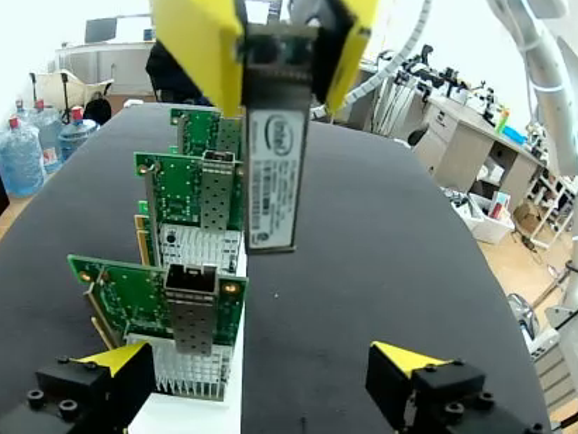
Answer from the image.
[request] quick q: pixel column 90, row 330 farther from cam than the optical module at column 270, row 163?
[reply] yep
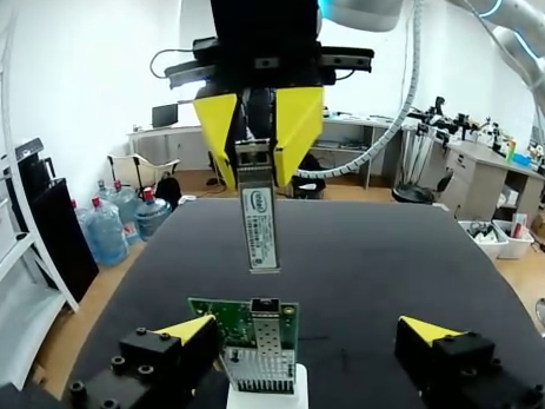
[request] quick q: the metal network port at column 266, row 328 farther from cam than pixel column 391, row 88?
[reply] nope
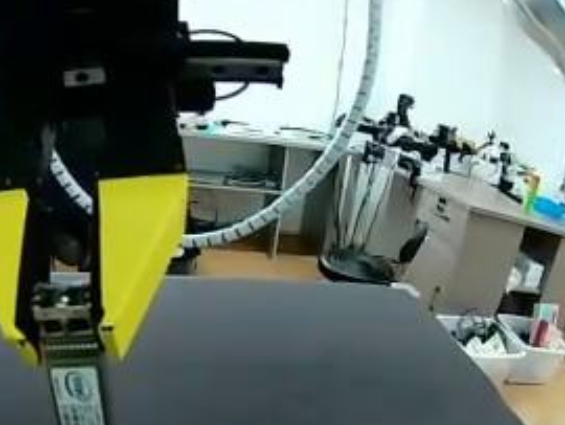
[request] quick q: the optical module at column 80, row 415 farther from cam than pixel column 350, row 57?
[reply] nope
